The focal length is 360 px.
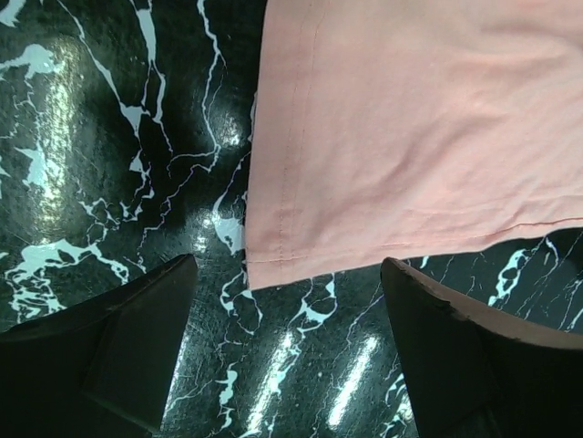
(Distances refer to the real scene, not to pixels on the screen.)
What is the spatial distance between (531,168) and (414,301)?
6.74 inches

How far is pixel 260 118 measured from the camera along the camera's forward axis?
0.516 feet

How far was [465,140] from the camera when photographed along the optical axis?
20.0 centimetres

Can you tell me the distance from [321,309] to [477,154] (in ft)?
0.430

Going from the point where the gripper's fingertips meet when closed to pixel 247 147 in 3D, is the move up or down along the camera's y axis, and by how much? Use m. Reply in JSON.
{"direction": "up", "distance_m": 0.053}

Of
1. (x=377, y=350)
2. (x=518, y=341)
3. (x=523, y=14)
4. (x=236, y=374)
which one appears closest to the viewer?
(x=518, y=341)

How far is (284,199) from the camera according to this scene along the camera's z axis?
177mm

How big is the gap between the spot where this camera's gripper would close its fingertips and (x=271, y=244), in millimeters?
33

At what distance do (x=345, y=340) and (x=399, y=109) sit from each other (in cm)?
15.0

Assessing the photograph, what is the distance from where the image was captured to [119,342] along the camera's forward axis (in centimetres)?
8.7

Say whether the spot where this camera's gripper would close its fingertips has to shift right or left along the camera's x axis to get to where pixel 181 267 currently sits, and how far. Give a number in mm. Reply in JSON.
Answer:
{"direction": "left", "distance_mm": 39}

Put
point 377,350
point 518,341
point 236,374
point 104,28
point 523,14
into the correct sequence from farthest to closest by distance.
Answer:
point 377,350 → point 236,374 → point 523,14 → point 104,28 → point 518,341

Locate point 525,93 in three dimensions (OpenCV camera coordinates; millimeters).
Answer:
(132, -73, 199)

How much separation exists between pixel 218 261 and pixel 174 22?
107 mm

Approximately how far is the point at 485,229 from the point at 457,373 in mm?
180

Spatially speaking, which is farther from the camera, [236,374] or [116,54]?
[236,374]

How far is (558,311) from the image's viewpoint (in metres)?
0.316

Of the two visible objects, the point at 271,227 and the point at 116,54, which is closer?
the point at 116,54

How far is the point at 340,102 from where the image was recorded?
166mm

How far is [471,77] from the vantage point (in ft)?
0.602

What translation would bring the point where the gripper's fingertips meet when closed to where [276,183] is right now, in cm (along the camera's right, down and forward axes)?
(-0.6, -3.8, 2.4)

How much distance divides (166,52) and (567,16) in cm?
20.6

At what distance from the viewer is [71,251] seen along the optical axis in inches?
6.10

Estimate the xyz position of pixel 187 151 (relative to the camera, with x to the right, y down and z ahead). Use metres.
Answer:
(-0.046, -0.030, 0.153)

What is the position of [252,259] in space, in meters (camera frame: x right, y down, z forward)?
(-0.020, 0.019, 0.178)

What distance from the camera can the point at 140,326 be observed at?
99 millimetres

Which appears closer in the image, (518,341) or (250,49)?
(518,341)
